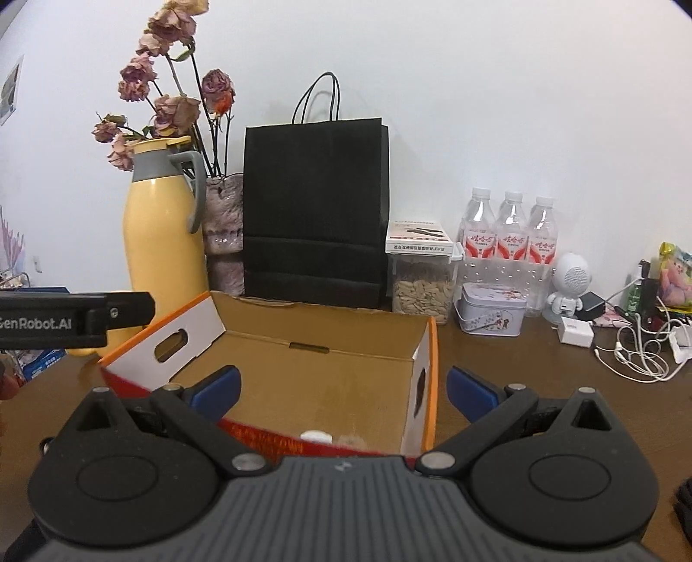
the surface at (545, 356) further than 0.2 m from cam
Yes.
